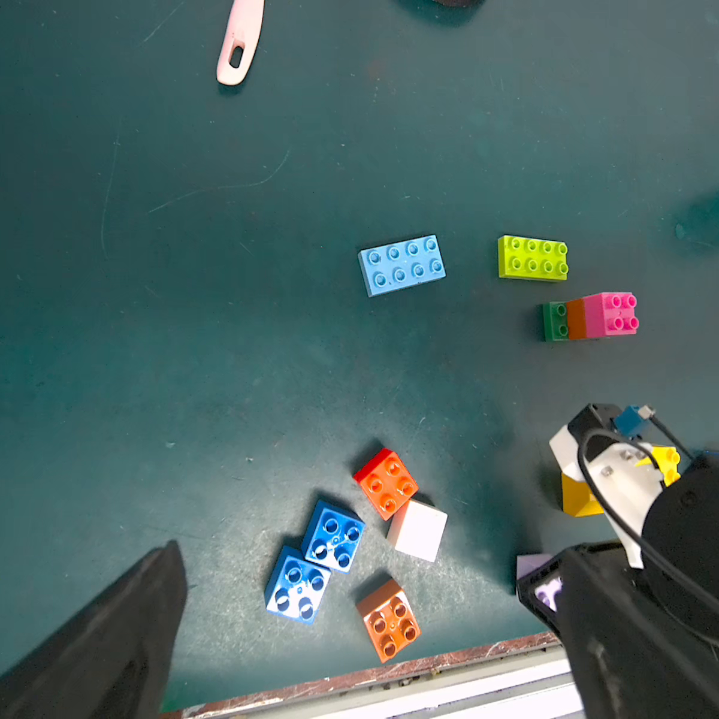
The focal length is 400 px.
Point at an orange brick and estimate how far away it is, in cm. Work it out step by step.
Location: (388, 485)
Edges: (371, 460), (402, 504)
Size in pixels = sqrt((402 - 371)^2 + (504 - 460)^2) = 54 px
Real size: about 3.6 cm
Distance = focal length * real size / size in pixels = 400 * 3.6 / 54 = 26.7 cm
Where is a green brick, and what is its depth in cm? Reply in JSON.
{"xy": [556, 331], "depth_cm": 33.4}
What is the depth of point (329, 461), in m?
0.279
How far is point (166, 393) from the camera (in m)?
0.251
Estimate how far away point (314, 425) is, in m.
0.278
